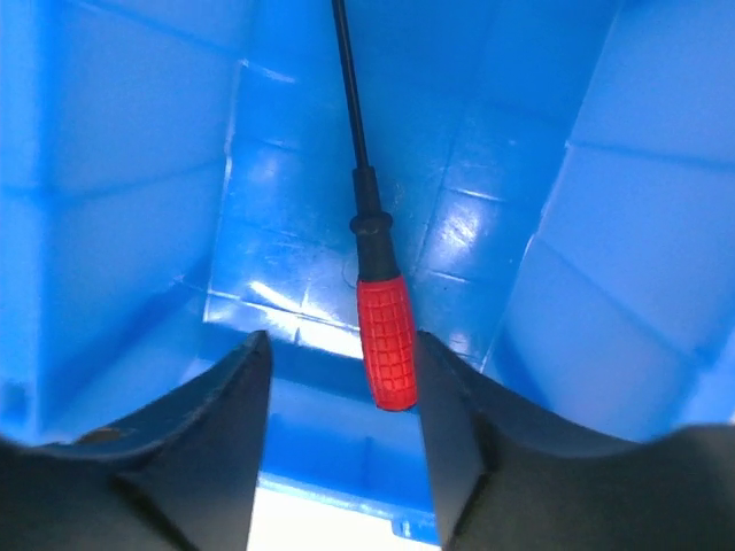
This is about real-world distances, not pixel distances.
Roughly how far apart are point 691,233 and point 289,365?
0.16 metres

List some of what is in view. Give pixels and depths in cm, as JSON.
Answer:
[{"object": "bin", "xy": [125, 208], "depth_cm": 12.3}]

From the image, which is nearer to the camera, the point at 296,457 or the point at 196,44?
the point at 196,44

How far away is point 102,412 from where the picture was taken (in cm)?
14.0

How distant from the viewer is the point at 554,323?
0.548 feet

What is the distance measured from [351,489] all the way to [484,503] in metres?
0.12

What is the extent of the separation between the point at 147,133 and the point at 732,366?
14.0cm

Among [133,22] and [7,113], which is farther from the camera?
[133,22]

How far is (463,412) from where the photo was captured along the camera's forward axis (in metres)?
0.09

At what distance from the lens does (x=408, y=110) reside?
0.19 meters

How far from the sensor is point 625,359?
0.406 ft

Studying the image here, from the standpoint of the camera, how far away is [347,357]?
0.23 m

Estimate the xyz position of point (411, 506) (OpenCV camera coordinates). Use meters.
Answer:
(0.017, 0.088, 0.188)

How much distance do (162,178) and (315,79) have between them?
7.8 centimetres

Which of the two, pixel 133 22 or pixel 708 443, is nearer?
pixel 708 443

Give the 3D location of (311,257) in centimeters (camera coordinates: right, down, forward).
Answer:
(-2.4, -0.7, 21.0)

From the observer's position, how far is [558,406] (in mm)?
149

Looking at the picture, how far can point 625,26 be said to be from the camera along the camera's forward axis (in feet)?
0.56
